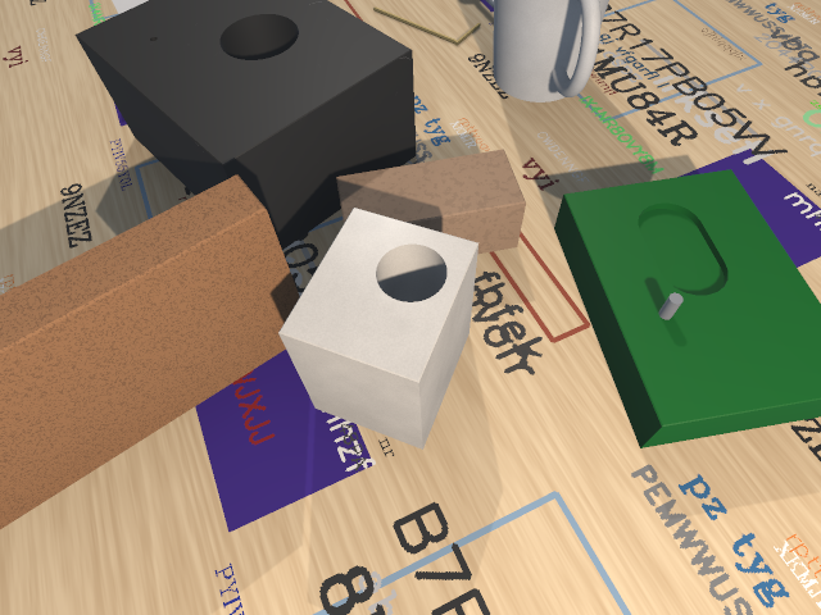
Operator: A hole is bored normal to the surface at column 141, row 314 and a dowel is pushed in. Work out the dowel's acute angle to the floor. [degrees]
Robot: 0
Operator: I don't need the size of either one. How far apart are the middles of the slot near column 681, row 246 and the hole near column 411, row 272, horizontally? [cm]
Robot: 14
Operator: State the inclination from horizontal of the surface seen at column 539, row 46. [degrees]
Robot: 86
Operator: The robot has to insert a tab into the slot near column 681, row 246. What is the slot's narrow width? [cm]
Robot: 3
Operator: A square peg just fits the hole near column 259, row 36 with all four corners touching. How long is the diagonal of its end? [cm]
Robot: 4
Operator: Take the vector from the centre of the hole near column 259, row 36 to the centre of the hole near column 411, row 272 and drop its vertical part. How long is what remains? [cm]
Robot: 19
